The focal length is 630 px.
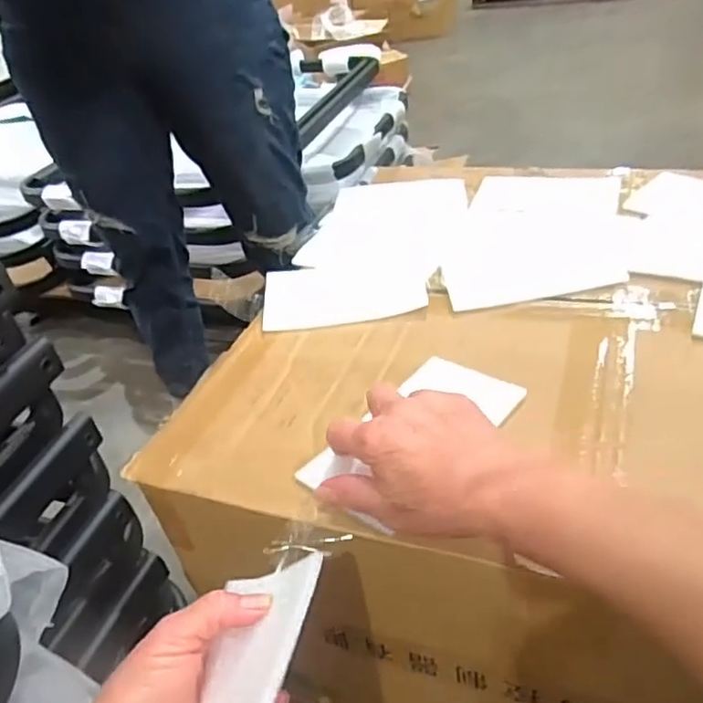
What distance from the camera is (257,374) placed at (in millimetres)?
501

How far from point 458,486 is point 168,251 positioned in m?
0.830

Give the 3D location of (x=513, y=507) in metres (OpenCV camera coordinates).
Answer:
(0.072, 0.070, 0.280)

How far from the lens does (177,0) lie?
73.9cm

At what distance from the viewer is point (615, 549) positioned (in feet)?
0.830

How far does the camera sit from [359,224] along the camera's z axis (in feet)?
2.204

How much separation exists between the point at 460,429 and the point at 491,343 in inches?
6.79

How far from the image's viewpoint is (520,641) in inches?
14.26

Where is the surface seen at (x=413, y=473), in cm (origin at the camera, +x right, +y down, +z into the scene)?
(3.1, 6.1, 31.1)

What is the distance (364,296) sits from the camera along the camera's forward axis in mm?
563

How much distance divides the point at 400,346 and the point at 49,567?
299mm

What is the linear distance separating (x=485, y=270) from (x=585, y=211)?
0.481 ft

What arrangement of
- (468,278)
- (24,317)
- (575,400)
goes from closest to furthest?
(575,400)
(468,278)
(24,317)

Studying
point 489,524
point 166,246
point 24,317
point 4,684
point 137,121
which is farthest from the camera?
point 24,317

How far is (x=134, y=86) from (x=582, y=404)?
688 millimetres

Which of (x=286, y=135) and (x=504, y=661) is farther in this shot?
(x=286, y=135)

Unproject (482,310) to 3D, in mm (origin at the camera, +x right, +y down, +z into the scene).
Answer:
(109, -34, 523)

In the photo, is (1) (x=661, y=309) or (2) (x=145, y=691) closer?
(2) (x=145, y=691)

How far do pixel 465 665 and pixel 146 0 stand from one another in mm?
760

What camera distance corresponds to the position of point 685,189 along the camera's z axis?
616 millimetres

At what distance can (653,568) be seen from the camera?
24.3 cm

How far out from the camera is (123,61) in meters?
0.776

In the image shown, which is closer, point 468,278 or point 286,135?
point 468,278
